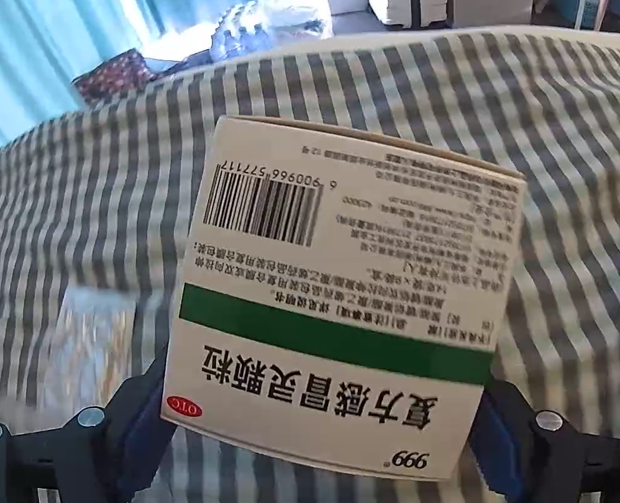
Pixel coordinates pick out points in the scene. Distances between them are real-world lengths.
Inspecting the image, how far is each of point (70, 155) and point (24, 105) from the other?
3.087ft

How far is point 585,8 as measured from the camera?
3.656 ft

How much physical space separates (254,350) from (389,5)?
156.7cm

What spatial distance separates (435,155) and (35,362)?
27.4 centimetres

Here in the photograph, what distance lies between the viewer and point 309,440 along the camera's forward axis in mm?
79

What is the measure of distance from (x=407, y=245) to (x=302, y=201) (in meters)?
0.024

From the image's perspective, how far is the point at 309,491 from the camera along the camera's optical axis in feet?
0.504

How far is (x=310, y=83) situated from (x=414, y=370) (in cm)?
23.2

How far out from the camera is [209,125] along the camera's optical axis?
261mm

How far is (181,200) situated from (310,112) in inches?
4.17

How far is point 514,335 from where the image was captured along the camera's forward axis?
164 mm

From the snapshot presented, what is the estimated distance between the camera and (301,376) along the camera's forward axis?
0.080 m

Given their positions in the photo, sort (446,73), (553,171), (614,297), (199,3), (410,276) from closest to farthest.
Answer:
1. (410,276)
2. (614,297)
3. (553,171)
4. (446,73)
5. (199,3)

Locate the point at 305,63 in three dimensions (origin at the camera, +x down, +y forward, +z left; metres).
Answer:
(-0.141, 0.264, 0.004)

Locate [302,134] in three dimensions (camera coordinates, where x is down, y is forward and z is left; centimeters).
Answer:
(-2.6, 8.2, 0.2)

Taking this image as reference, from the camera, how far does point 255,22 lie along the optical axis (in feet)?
4.159

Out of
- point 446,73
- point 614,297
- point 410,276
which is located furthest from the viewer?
point 446,73

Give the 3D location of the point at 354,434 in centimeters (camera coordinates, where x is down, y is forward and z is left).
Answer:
(4.1, 7.8, -1.0)

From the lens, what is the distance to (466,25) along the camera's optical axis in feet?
4.370

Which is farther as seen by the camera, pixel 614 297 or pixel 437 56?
pixel 437 56

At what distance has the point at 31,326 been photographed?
0.224 m

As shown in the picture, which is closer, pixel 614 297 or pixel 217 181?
pixel 217 181

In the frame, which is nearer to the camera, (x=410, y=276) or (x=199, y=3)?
(x=410, y=276)
